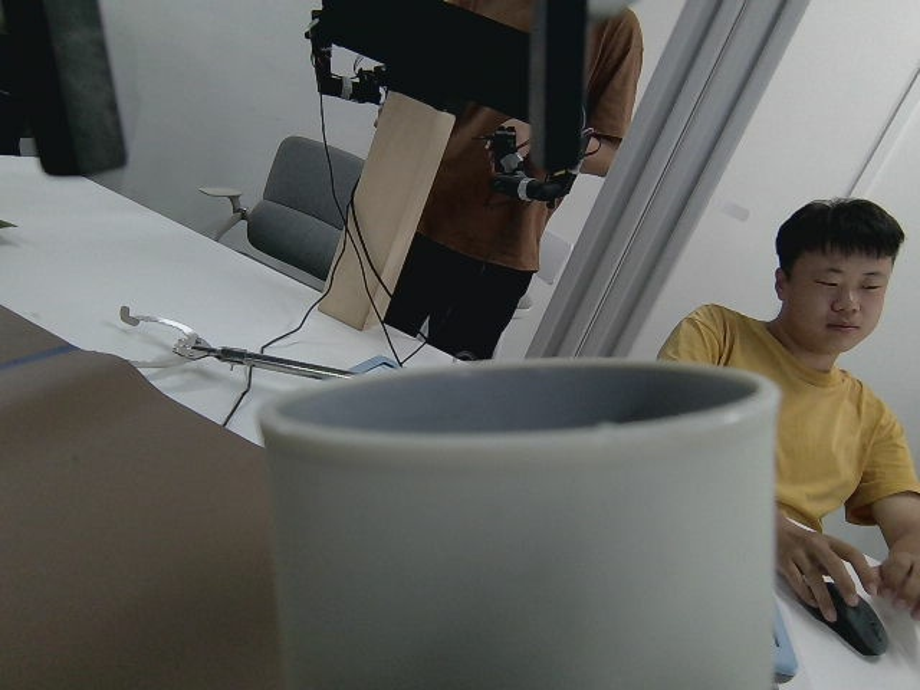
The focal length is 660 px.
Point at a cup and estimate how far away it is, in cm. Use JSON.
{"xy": [532, 523], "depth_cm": 10.7}
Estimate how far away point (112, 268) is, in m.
1.023
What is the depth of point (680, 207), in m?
0.397
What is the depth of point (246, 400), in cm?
82.0
